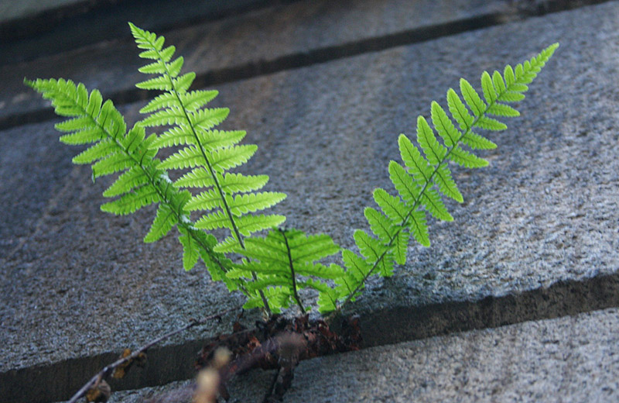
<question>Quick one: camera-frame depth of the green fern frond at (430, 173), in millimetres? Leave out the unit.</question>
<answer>301</answer>
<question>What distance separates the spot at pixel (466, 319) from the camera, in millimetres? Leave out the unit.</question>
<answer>318</answer>
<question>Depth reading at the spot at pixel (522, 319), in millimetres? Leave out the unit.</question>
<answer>313</answer>
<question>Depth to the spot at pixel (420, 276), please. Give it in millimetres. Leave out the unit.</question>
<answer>337</answer>
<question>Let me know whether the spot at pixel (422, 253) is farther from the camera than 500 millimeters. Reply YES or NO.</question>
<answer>NO</answer>
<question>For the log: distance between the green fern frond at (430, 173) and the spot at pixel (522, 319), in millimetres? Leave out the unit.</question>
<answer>72</answer>
